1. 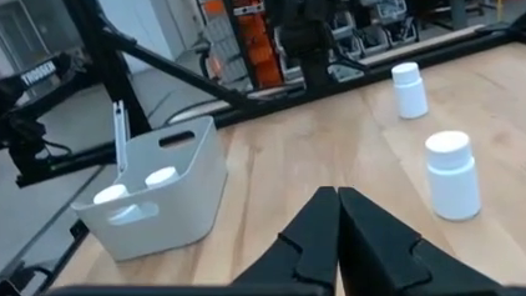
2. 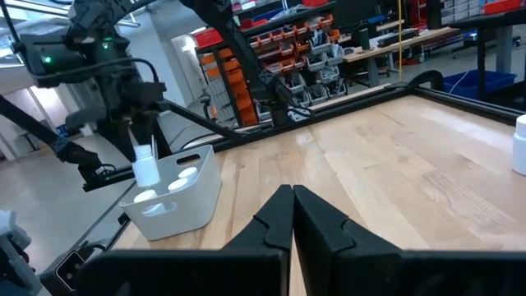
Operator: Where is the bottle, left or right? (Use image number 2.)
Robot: left
